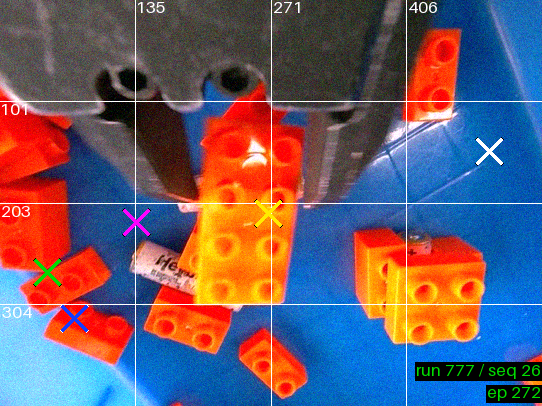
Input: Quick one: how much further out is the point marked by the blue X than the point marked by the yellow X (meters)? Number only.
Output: 0.024
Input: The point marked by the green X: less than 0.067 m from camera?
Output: No.
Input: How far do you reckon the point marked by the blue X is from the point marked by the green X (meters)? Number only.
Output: 0.022
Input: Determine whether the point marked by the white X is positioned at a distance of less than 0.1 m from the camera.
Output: No.
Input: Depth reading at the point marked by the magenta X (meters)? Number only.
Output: 0.134
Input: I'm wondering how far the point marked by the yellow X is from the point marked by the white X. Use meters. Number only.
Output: 0.093
